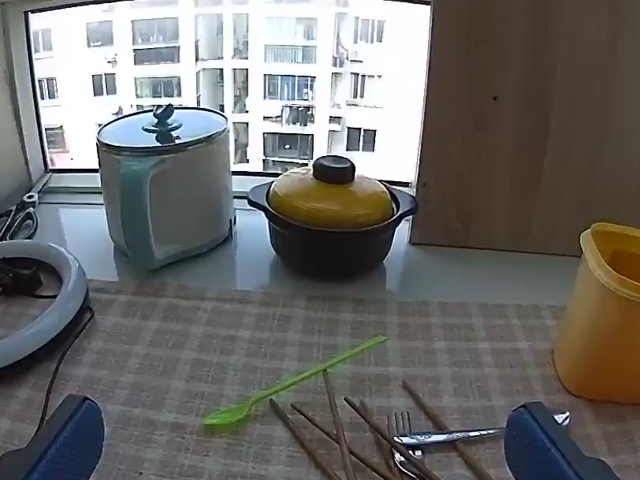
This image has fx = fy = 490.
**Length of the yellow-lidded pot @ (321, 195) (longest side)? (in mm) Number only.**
140

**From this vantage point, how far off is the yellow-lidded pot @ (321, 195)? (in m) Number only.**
0.532

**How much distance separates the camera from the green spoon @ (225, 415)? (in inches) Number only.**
15.2

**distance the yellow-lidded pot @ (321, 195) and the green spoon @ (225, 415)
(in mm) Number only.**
264

